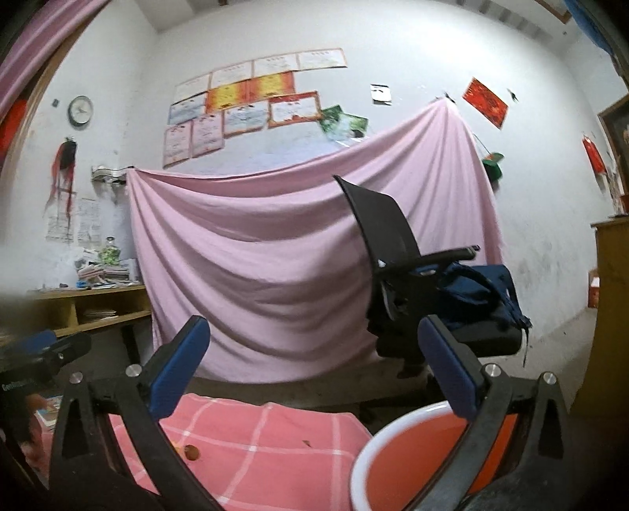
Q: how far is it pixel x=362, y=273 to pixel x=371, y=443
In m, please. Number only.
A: 0.783
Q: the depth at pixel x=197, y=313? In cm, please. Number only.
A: 99.8
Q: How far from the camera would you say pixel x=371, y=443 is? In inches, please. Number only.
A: 9.2
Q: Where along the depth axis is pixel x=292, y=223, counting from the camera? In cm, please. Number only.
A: 103.2
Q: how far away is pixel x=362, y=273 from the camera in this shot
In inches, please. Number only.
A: 38.9
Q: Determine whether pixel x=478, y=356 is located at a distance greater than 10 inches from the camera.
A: yes
